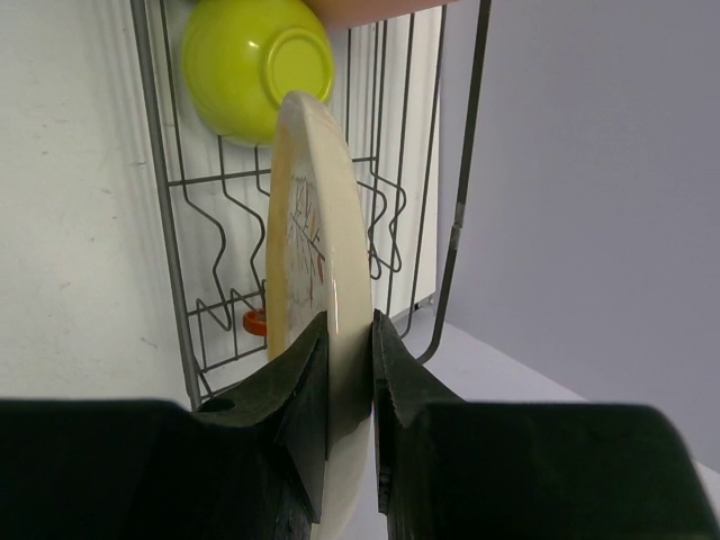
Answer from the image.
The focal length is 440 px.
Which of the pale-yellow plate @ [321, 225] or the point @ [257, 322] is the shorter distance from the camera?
the pale-yellow plate
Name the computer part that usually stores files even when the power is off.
The hard drive or SSD
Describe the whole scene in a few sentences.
A black two-fingered gripper holds a cream plate with a printed design near a dark wire dish rack. A shiny lime-green bowl rests in the rack, with part of a pinkish object at the top edge and a small orange-red item lower down. The rack stands on a whitish surface, with a plain pale grey area to the right.
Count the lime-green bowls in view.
One
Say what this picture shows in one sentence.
A close-up view of a black gripper grasping a cream-coloured plate at a wire dish rack that also holds some colourful dishware.
